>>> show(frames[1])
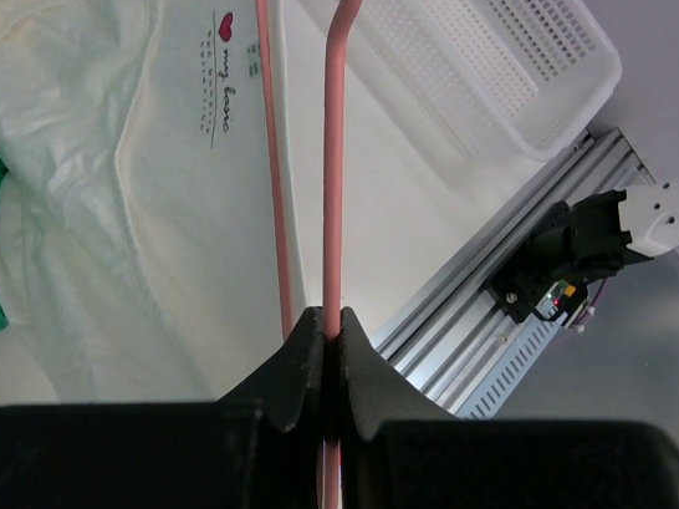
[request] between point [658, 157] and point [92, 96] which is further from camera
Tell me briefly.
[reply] I'd go with point [658, 157].
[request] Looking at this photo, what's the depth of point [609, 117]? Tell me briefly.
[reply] 79.4cm from the camera.
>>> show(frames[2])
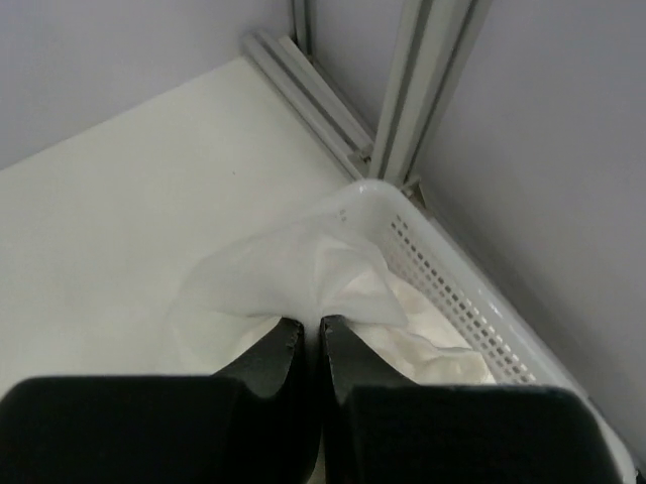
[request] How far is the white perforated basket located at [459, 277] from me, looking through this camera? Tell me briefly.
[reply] It's about 36.3cm away.
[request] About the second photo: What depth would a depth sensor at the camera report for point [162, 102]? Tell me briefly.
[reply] 56.7cm or so.
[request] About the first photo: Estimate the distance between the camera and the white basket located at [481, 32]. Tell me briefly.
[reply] I'd estimate 71.2cm.
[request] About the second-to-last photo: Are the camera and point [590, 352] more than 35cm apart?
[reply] Yep
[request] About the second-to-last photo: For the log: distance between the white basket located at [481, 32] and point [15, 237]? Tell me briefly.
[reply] My estimate is 65.3cm.
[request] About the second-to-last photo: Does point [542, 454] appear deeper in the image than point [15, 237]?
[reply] Nope
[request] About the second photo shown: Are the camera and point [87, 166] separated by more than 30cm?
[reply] Yep
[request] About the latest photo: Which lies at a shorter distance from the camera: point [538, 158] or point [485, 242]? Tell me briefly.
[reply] Pretty sure it's point [538, 158].
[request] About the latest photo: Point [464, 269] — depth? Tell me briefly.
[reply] Roughly 36.1cm.
